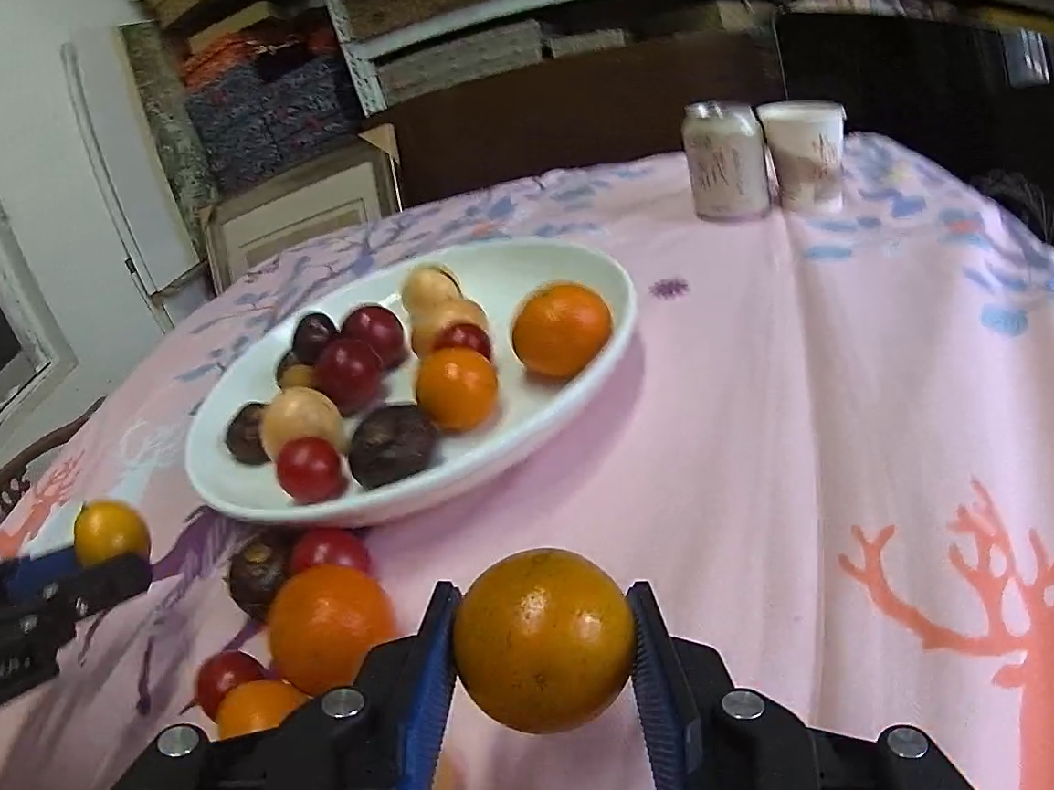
1. If a tape measure were stretched from the smaller orange fruit near column 458, row 379 to the paper cup, which way would it unroll in the image, left or right?
right
2. To move the view from the smaller orange fruit near column 458, row 379 over to the red tomato near column 234, row 668, should the frame pan right or left?
left
3. Cropping away the upper part of the picture bit by bit, which of the paper cup or the red tomato near column 234, row 668 is the last to remain?
the red tomato
4. If you index the photo as a matrix with rows counted from the top, does the paper cup sit in an earlier row than the red tomato near column 234, row 668?
yes
5. If the arms must not cross, with one working from the image's left and the other from its right, which object goes to the right arm, the paper cup or the red tomato near column 234, row 668?
the paper cup
